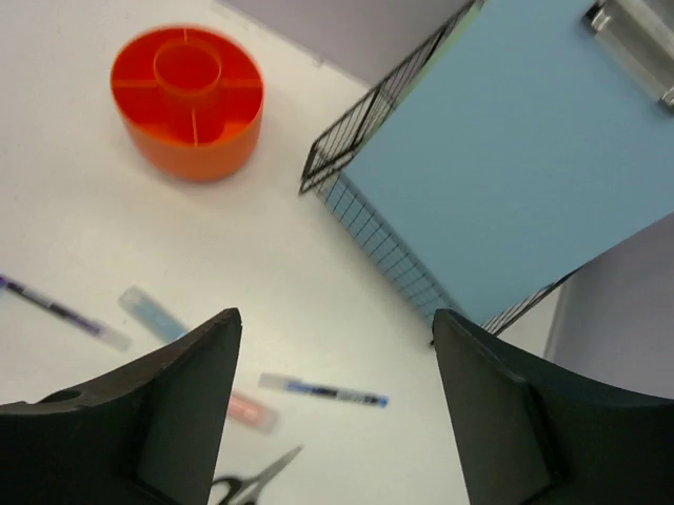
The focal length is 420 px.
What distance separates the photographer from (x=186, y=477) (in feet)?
0.342

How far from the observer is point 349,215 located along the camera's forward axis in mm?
450

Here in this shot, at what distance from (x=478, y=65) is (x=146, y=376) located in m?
0.288

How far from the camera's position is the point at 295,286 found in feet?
1.625

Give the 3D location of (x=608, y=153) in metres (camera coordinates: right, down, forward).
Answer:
(0.182, -0.070, 0.281)

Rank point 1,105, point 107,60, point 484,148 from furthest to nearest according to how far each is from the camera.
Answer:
1. point 107,60
2. point 1,105
3. point 484,148

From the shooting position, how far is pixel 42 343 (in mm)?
409

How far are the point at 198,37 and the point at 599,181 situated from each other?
1.347 feet

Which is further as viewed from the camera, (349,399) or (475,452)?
(349,399)

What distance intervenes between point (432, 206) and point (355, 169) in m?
0.082

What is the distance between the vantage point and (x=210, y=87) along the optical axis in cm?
41.5

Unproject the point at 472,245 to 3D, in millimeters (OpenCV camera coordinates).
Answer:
(120, -9, 382)

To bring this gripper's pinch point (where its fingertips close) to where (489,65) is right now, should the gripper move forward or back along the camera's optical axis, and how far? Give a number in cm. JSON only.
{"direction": "forward", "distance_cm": 13.4}

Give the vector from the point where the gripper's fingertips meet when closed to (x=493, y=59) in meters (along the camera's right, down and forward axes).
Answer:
(0.104, -0.156, 0.130)

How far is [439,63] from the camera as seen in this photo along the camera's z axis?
300 mm

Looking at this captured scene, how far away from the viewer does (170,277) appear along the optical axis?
46.2cm

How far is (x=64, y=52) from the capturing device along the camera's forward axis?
0.519 metres

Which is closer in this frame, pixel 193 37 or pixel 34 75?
pixel 193 37

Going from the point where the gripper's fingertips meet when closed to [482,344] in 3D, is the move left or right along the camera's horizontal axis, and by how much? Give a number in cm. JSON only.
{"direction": "right", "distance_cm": 3.9}

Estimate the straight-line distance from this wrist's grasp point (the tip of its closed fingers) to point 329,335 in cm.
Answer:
34.5

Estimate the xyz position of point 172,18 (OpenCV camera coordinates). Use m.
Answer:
(-0.240, -0.334, 0.577)

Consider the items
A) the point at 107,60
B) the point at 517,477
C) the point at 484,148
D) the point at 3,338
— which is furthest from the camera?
the point at 107,60

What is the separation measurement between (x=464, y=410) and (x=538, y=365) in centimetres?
4.2

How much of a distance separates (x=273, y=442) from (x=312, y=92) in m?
0.463

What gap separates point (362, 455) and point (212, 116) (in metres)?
0.406

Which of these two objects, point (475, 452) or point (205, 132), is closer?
point (475, 452)

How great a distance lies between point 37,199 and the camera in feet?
1.485
